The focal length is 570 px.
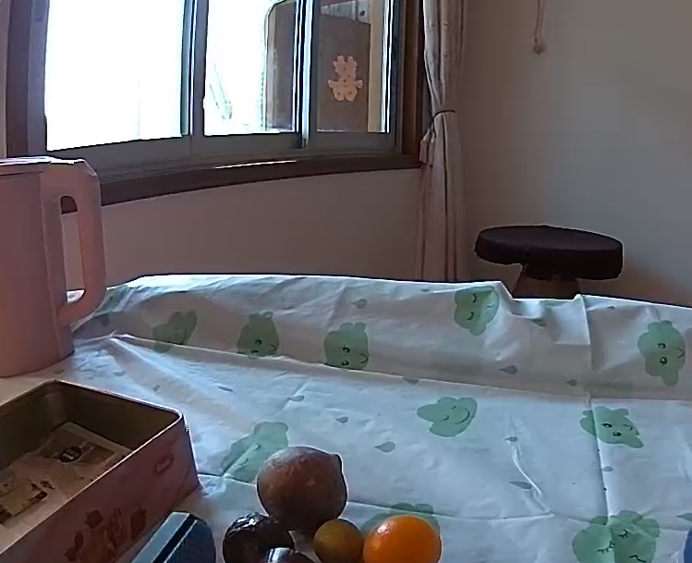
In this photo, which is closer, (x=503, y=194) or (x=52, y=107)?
(x=52, y=107)

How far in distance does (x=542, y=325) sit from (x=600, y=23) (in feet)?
7.607

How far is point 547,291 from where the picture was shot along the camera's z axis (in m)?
2.117

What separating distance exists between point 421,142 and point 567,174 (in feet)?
2.233

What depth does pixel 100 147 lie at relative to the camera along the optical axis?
4.517ft

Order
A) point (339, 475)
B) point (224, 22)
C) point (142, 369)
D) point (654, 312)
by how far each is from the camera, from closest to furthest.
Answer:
point (339, 475), point (654, 312), point (142, 369), point (224, 22)

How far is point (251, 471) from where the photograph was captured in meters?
0.350

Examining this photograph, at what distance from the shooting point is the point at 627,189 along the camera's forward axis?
7.469ft

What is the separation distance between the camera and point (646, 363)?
432 mm

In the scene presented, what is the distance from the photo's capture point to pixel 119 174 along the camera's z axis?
56.13 inches

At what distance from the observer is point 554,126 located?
242.1 cm

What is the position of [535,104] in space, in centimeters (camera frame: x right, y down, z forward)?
(84.8, -85.0, 245.9)

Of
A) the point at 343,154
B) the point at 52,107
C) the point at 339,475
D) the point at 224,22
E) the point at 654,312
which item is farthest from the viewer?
the point at 343,154

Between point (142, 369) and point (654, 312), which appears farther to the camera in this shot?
point (142, 369)

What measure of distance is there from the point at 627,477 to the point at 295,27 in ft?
6.554

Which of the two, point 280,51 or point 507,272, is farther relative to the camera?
point 507,272

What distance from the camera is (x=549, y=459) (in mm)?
343

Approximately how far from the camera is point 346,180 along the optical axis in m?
2.132

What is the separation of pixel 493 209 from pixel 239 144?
4.463ft

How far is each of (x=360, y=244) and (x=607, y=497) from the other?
198.4 centimetres

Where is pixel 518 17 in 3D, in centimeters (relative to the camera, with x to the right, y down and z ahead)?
(76.3, -129.0, 242.2)

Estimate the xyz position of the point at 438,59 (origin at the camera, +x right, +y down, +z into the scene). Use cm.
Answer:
(36.6, -97.3, 232.0)

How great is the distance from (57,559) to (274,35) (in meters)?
1.945
